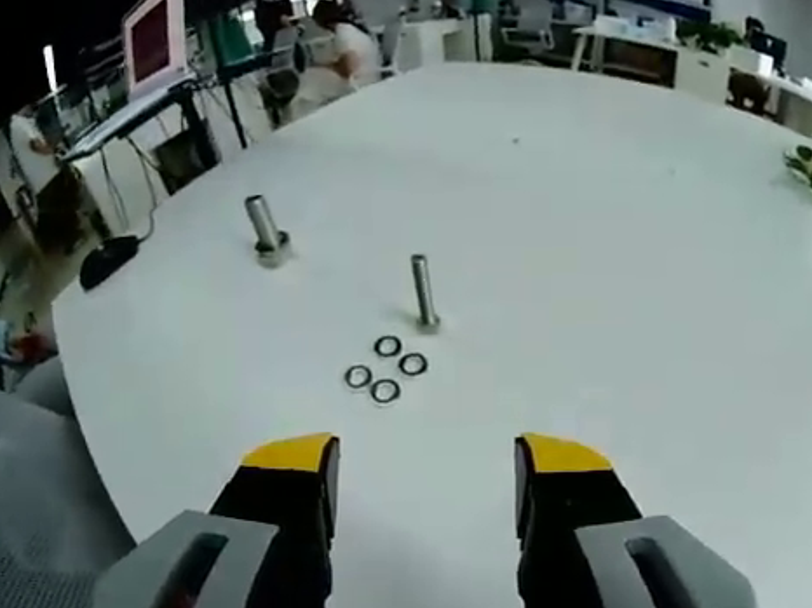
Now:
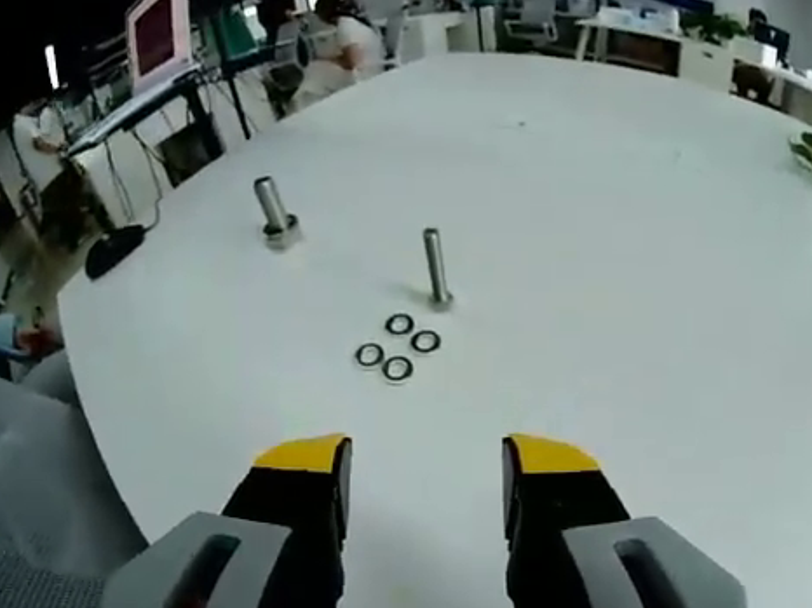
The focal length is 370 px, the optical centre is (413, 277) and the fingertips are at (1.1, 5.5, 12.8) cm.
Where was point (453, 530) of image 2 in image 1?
[450, 544]
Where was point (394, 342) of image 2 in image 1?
[382, 364]
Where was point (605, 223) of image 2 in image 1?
[597, 243]
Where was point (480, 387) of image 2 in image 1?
[468, 409]
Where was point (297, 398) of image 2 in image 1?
[287, 415]
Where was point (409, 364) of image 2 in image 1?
[397, 387]
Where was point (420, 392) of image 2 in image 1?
[409, 414]
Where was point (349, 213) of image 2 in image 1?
[341, 230]
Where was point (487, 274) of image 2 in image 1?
[476, 295]
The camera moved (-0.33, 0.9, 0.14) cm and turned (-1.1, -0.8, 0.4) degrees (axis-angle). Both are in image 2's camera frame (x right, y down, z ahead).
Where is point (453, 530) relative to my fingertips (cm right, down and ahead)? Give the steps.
Match in image 1: (450, 544)
Lens distortion: too large to triangulate
Depth ≈ 13.7 cm
Right of the camera ≈ 1.8 cm
Down from the camera ≈ 11.4 cm
Offset = (right, down, depth) − fingertips = (1.8, 11.4, 13.7) − (1.1, 5.5, 12.8) = (0.7, 5.9, 0.9) cm
Between the fingers? no
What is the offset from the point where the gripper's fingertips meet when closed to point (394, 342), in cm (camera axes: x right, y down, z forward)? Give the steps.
Match in image 1: (382, 364)
Lens distortion: too large to triangulate
Depth ≈ 22.3 cm
Right of the camera = (x − centre x) × depth ÷ focal length = (394 − 413) × 22.3 ÷ 370 = -1.1 cm
Down from the camera = (y − centre y) × depth ÷ focal length = (342 − 277) × 22.3 ÷ 370 = 3.9 cm
Offset = (right, down, depth) − fingertips = (-1.1, 3.9, 22.3) − (1.1, 5.5, 12.8) = (-2.2, -1.6, 9.5) cm
Between the fingers? no
